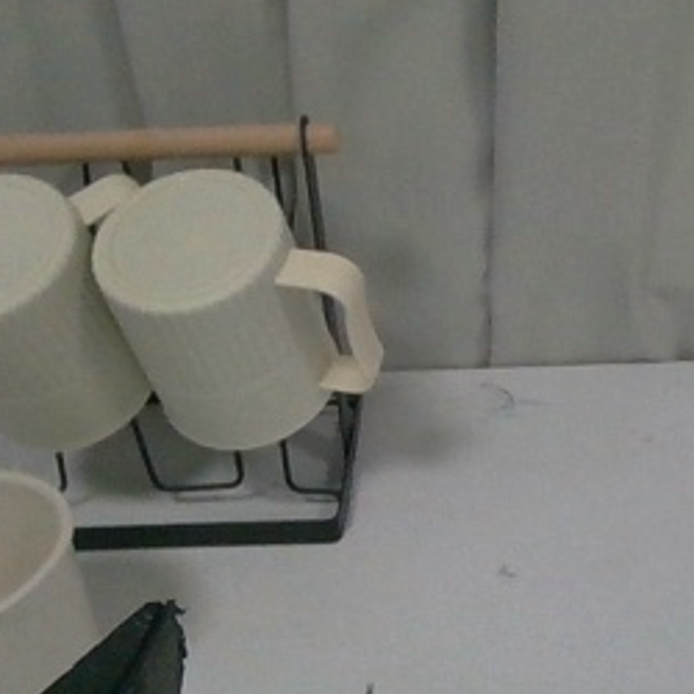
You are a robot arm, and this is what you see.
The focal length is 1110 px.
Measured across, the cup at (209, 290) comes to 8.3 cm.
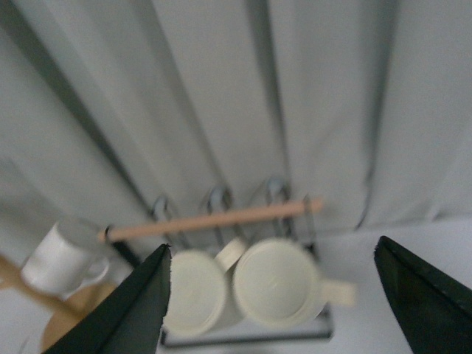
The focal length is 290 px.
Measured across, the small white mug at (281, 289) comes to 7.3 cm.
